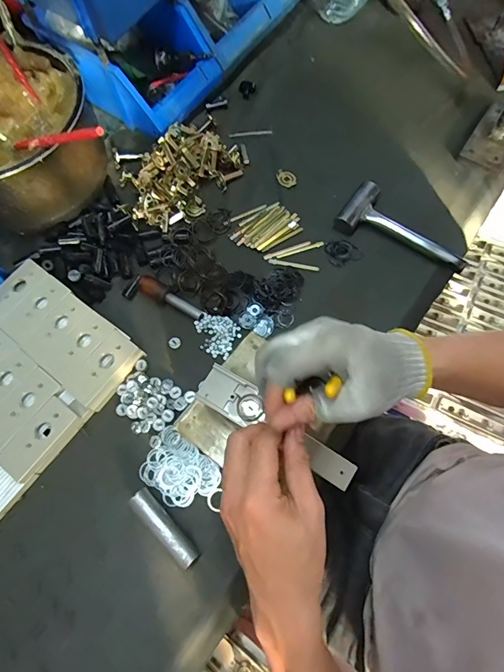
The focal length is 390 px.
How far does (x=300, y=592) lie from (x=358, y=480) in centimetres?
28.4

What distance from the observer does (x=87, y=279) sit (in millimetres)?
524

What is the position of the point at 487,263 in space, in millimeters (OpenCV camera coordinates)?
(581, -179, 972)

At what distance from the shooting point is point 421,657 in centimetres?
36.6

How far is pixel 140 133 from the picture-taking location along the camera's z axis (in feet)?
2.099

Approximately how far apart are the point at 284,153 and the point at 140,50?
290 millimetres

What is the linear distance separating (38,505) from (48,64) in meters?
0.568

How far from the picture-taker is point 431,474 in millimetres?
535

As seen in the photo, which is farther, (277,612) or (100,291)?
(100,291)

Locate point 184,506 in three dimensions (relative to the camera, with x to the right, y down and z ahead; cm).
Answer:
(-7.6, 19.3, 44.3)

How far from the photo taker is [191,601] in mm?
413

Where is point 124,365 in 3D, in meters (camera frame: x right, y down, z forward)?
(-0.158, 0.036, 0.488)

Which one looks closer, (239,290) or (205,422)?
(205,422)

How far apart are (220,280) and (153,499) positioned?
28.4 cm

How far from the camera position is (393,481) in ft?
1.791

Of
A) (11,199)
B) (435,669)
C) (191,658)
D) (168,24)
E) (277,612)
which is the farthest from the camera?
(168,24)

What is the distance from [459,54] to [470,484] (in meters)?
0.664

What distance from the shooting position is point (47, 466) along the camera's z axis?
0.467 meters

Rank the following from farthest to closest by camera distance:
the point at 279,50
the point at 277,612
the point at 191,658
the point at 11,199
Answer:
the point at 279,50, the point at 11,199, the point at 191,658, the point at 277,612

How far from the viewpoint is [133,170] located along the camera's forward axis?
592mm

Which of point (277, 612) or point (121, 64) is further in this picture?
point (121, 64)

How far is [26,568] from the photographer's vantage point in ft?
1.401

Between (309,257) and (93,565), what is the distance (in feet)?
1.489
